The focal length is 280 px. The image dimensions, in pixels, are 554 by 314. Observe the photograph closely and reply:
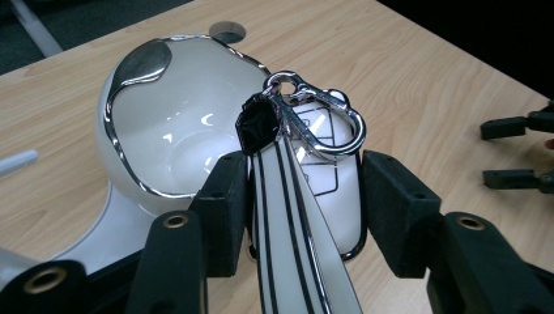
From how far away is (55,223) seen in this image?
0.23m

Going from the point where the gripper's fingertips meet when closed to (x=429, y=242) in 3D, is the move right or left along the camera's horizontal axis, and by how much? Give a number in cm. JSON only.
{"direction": "right", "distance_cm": 3.1}

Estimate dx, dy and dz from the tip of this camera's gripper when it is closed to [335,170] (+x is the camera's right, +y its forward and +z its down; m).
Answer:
(0.014, 0.001, -0.002)

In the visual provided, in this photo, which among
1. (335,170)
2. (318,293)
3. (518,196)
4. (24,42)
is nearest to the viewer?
(318,293)

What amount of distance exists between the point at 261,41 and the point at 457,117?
0.956 feet

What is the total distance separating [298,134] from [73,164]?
9.92 inches

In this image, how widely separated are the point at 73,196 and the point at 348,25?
436 millimetres

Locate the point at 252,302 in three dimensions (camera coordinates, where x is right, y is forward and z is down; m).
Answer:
(-0.023, 0.262, 0.135)

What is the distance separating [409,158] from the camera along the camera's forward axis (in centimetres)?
33.2

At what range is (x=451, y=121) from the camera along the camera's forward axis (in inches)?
14.40

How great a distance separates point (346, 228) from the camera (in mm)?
105

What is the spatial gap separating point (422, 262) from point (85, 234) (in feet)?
0.82

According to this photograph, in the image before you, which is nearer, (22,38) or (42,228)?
(42,228)

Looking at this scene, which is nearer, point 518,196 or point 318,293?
point 318,293

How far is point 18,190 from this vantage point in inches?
8.98

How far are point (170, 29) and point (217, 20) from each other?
0.07m

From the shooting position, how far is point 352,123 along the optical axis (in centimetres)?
12.7

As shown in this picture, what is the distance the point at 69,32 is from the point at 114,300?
1.81 metres

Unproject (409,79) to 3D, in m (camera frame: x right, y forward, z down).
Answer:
(0.187, 0.399, -0.110)

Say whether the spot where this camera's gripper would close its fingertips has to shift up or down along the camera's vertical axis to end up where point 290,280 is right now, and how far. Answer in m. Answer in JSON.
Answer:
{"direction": "down", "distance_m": 0.022}

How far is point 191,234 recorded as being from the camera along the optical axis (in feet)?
0.21

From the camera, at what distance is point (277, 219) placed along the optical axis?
0.08m

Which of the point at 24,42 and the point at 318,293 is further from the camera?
the point at 24,42

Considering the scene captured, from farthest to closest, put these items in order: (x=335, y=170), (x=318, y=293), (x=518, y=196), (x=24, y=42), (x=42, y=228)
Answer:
(x=24, y=42) > (x=518, y=196) > (x=42, y=228) > (x=335, y=170) > (x=318, y=293)

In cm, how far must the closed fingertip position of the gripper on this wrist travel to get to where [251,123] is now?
3.0

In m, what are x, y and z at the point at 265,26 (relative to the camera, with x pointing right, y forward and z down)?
(-0.018, 0.441, -0.203)

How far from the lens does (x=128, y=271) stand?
66 millimetres
